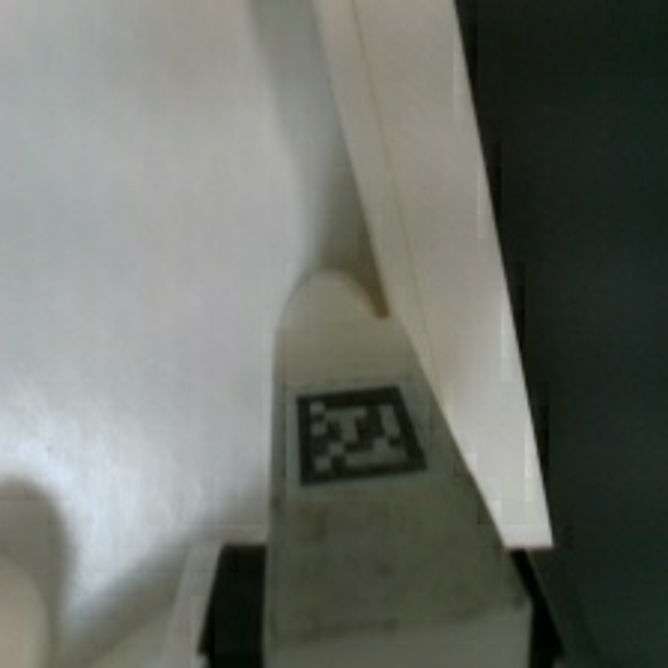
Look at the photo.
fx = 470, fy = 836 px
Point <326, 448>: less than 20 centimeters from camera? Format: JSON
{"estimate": true}
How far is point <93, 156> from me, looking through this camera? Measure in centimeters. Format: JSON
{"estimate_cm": 12.0}
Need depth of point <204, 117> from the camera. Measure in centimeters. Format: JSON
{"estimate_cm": 12.1}
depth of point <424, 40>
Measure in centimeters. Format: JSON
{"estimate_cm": 10.1}
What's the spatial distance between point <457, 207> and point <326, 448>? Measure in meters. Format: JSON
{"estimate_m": 0.052}
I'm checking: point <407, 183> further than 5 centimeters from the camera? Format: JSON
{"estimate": true}
